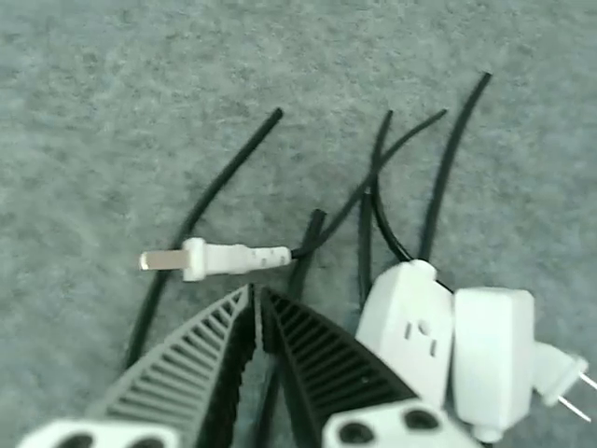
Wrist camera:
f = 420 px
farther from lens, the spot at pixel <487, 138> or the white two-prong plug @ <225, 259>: The spot at pixel <487, 138>
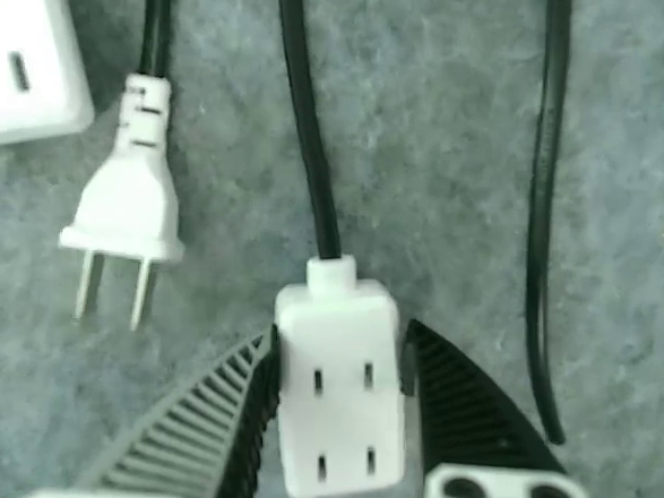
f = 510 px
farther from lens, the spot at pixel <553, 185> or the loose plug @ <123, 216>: The spot at pixel <553, 185>
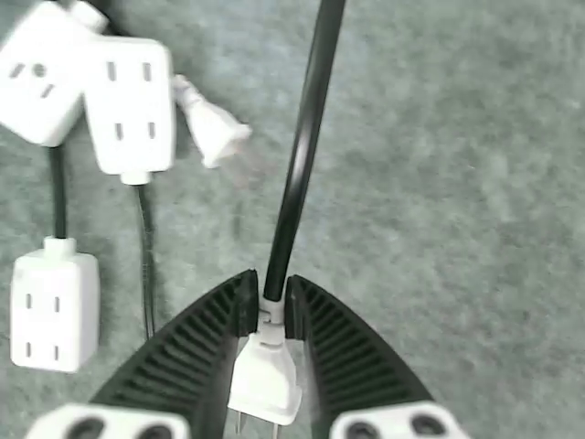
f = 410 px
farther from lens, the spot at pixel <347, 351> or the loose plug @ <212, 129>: The loose plug @ <212, 129>
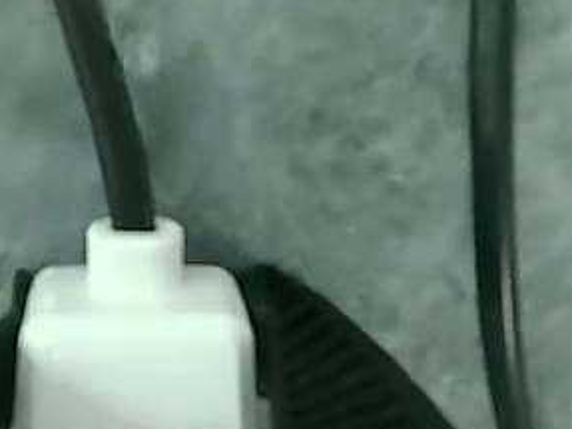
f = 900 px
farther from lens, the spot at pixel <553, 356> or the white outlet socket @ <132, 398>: The spot at pixel <553, 356>
